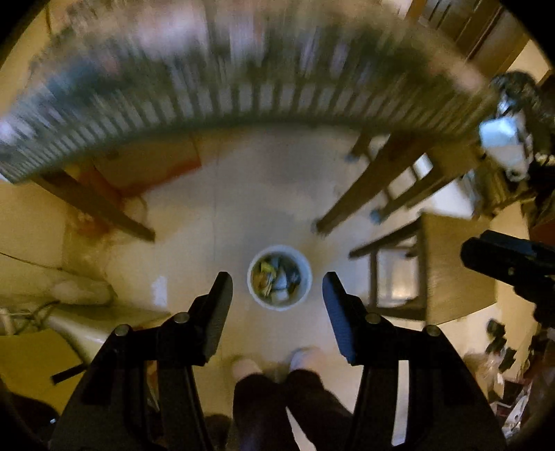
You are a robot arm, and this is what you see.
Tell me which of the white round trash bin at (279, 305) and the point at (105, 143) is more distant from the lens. The white round trash bin at (279, 305) is more distant.
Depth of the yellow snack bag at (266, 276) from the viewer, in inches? It's 24.3 inches away.
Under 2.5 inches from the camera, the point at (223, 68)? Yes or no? No
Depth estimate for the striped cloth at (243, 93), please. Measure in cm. Around 15.3 centimetres.
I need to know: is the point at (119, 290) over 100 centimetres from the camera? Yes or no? No
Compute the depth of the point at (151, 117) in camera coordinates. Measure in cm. About 15.6 centimetres.
